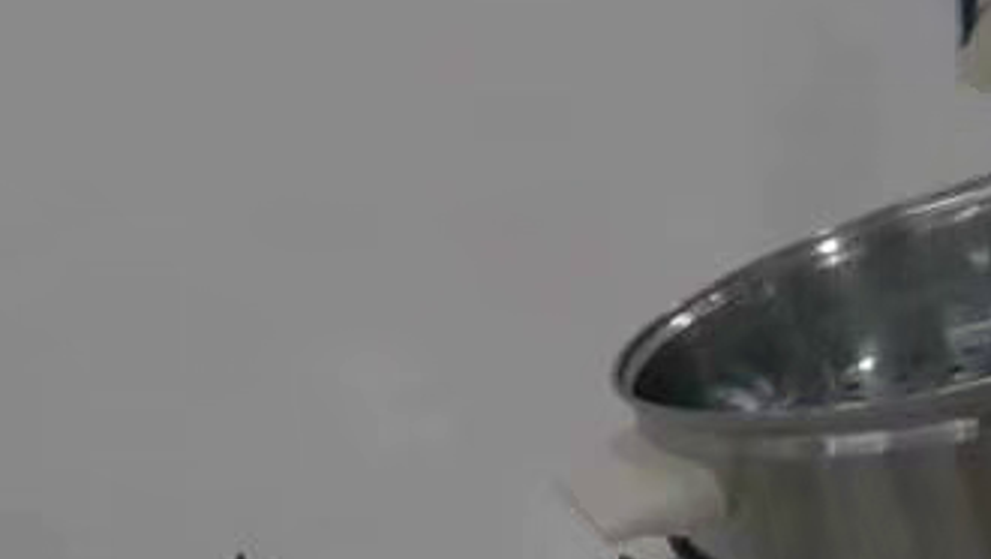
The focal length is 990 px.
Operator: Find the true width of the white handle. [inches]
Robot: 1.7
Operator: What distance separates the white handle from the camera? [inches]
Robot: 14.4
